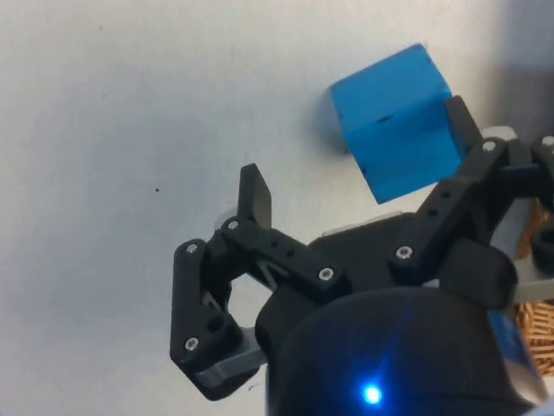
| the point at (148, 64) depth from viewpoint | 276 mm |
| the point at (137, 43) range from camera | 270 mm |
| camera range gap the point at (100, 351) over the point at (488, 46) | 148 mm |
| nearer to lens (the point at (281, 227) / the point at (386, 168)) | The point at (386, 168) |
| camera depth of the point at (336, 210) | 345 mm |
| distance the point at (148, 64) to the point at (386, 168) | 130 mm |
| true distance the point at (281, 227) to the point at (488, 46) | 158 mm |
